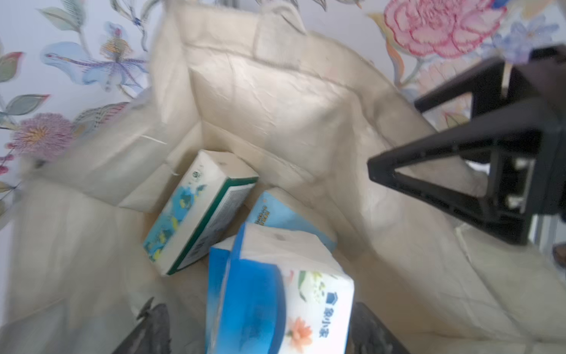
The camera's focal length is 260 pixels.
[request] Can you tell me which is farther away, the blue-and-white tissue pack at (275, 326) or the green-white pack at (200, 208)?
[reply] green-white pack
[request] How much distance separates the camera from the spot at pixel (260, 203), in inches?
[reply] 11.7
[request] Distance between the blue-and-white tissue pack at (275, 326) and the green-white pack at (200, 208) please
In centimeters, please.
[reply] 17.6
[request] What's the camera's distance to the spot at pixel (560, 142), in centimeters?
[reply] 10.9
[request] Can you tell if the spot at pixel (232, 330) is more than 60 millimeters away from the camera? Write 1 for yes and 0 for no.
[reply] 1
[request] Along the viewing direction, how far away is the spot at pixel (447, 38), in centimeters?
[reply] 44.0
